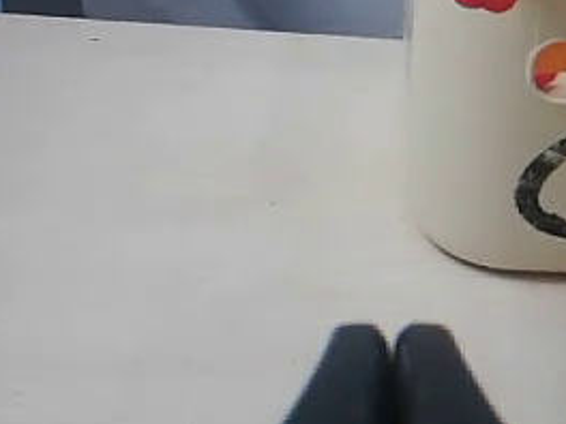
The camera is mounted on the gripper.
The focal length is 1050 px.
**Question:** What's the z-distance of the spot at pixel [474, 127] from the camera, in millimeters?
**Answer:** 414 millimetres

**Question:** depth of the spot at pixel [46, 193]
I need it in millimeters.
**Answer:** 525 millimetres

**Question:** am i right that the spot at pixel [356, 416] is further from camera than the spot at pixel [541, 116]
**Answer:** no

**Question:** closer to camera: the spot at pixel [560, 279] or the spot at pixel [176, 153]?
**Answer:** the spot at pixel [560, 279]

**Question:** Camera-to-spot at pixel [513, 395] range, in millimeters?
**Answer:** 406 millimetres

